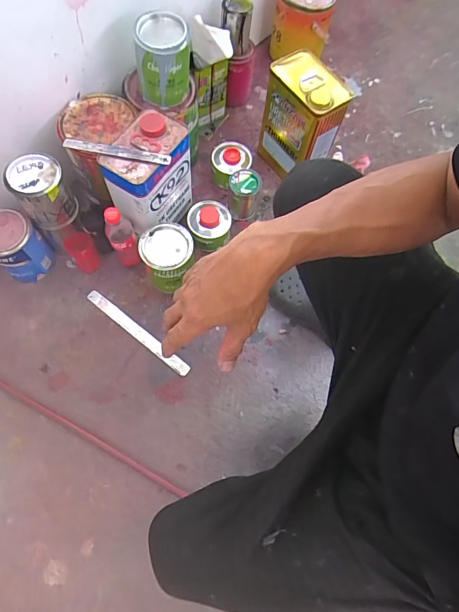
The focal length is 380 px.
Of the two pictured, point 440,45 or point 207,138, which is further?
point 440,45

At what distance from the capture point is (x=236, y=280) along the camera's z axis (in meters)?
0.36

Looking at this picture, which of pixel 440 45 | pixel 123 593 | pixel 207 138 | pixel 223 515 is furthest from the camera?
pixel 440 45

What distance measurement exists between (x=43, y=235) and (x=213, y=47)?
0.59 meters

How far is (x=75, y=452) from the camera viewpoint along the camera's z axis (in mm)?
752

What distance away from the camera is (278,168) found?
101.5 centimetres

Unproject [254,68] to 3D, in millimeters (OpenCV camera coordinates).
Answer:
(68, -652, 1053)

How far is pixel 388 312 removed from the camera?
474 mm

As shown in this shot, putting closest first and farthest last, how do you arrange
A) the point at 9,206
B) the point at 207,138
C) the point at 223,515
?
the point at 223,515 < the point at 9,206 < the point at 207,138

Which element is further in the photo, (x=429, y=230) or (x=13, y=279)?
(x=13, y=279)

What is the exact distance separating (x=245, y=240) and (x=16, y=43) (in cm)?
64.2

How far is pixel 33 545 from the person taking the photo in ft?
2.27

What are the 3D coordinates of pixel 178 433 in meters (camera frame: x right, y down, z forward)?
(-0.102, 0.257, 0.771)

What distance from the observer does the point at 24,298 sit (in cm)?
86.1

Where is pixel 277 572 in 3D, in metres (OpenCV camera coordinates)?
(0.056, 0.311, 0.447)

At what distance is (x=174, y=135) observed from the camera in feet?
2.42

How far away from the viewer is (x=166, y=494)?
720mm

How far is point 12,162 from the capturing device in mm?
729

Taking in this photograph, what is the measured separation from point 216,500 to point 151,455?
268mm

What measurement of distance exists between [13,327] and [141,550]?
1.719 ft

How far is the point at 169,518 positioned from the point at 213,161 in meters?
0.78

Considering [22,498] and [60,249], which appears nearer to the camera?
[22,498]

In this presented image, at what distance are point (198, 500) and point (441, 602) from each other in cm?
30.9
